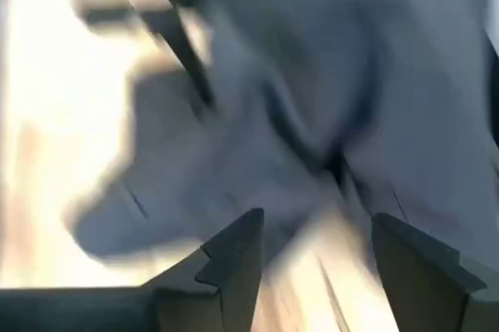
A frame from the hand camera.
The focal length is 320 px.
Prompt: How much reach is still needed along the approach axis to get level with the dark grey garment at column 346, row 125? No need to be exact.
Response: 18 centimetres.

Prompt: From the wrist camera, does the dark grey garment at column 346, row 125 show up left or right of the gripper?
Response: Right!

